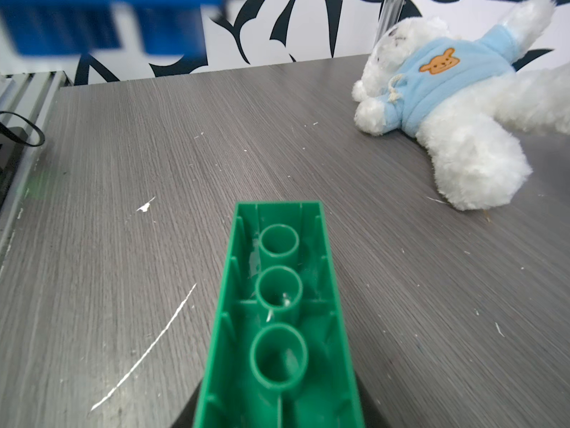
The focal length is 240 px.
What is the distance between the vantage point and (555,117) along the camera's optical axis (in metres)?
0.214

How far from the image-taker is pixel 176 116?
1.128 feet

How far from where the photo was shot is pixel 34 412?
4.86 inches

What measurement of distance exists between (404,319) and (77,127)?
41.4cm

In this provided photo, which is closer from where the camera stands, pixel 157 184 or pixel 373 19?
pixel 157 184

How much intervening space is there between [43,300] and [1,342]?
0.027m

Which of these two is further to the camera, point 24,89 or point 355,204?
point 24,89

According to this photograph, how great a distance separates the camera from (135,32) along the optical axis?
0.427m

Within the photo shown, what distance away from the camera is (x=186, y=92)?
1.306ft

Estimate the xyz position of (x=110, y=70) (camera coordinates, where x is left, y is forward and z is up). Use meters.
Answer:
(0.320, 0.443, 0.247)

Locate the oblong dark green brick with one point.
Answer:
(276,315)

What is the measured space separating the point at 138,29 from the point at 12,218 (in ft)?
1.252

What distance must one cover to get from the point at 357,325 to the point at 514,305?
0.122m

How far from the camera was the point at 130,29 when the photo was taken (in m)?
0.422

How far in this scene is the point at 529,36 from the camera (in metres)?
0.268

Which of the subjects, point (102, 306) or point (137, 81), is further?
point (137, 81)

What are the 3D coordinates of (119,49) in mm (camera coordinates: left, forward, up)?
(297, 432, 275)

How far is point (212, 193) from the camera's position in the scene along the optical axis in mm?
239
